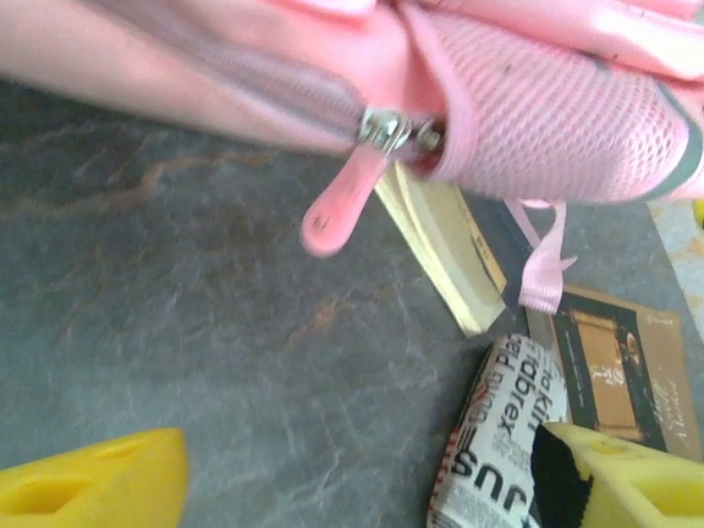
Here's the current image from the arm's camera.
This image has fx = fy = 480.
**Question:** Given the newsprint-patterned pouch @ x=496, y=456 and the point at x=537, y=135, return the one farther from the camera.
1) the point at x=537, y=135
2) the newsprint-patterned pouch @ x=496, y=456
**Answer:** 2

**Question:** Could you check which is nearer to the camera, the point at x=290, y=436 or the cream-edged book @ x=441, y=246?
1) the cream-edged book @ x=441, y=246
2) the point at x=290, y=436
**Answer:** 2

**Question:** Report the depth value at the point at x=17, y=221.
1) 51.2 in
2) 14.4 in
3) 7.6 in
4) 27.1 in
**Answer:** 3

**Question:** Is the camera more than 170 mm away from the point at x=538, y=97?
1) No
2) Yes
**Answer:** 1

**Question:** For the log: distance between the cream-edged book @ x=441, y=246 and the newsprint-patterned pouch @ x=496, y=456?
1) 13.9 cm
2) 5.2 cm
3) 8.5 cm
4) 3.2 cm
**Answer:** 1

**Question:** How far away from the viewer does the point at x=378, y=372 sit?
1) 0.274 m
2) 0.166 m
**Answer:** 1

